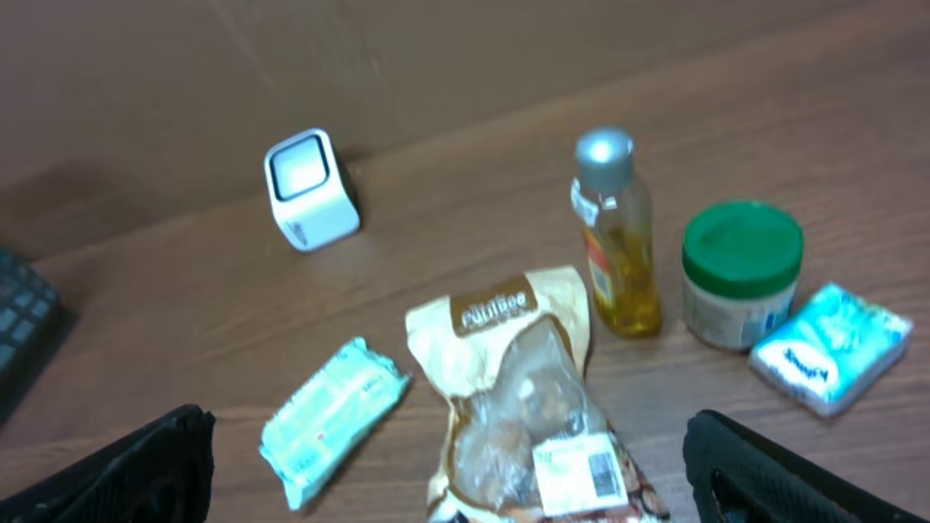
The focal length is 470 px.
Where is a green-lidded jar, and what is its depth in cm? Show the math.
Pixel: (744, 237)
Edge pixels: (743, 201), (743, 347)
Span in the image = 347 - 201 = 146 px
Real span ≈ 9.7 cm
Distance from the camera = focal length * real span / span in the image = 470 * 9.7 / 146 = 31.2 cm
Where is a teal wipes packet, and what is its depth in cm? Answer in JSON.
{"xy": [346, 397], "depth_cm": 38.6}
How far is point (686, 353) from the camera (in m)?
0.337
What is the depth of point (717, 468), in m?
0.084
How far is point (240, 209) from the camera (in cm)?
70.9
